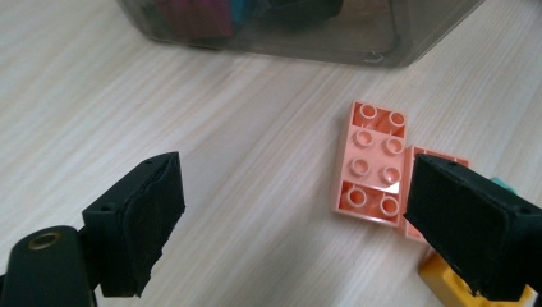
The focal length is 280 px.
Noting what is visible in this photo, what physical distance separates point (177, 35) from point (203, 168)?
8.5 cm

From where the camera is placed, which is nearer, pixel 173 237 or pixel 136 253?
pixel 136 253

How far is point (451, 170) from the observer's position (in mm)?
79

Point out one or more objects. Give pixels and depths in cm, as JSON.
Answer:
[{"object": "loose bricks", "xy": [361, 166], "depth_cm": 14.1}]

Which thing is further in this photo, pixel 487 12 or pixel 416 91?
pixel 487 12

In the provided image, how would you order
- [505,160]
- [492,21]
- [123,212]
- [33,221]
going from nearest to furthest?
1. [123,212]
2. [33,221]
3. [505,160]
4. [492,21]

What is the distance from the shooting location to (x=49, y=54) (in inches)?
6.82

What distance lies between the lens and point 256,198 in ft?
0.496

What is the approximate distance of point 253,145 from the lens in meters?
0.162

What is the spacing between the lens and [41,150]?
0.152 meters

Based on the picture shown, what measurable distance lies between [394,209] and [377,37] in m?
0.095

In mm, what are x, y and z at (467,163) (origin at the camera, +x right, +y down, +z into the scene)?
(100, 5, 140)

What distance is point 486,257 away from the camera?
0.215 feet

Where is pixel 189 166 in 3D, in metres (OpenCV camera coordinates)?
(-0.045, 0.007, 0.155)

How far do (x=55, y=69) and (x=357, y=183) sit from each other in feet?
0.626

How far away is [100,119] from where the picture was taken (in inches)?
6.32

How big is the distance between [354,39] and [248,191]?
105 mm

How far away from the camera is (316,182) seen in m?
0.157
